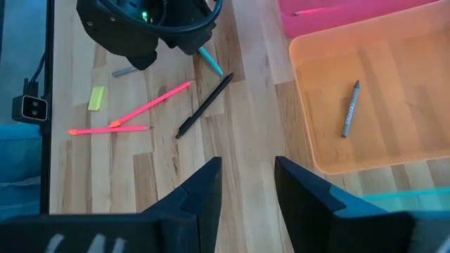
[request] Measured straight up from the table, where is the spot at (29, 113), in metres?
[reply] Its height is 0.043 metres.
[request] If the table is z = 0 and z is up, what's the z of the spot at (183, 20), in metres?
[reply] Its height is 0.181 metres.
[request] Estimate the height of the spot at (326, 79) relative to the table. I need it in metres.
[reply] It's 0.000 metres up.
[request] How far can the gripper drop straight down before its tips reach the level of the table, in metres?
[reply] I'd estimate 0.251 metres.
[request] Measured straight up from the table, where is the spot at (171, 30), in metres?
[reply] It's 0.180 metres up.
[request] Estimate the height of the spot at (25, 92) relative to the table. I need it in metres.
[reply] Its height is 0.040 metres.
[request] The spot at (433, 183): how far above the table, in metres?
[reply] Its height is 0.000 metres.
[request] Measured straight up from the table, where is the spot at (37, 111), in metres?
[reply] Its height is 0.028 metres.
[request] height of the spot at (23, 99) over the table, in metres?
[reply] Its height is 0.052 metres.
